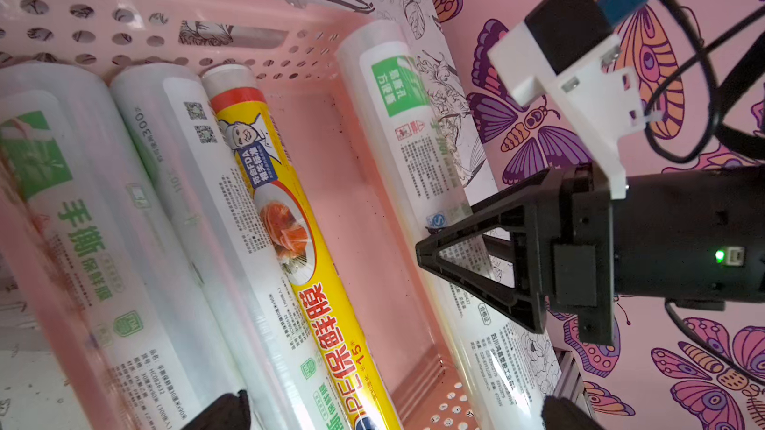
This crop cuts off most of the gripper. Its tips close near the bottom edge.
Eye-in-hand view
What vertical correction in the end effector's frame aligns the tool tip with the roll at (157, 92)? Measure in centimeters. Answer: 7.6 up
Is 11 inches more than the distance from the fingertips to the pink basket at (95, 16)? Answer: Yep.
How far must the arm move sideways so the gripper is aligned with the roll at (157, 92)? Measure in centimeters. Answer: 13.0 left
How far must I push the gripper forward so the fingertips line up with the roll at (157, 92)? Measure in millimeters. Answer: 124
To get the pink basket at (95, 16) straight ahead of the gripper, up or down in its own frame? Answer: up
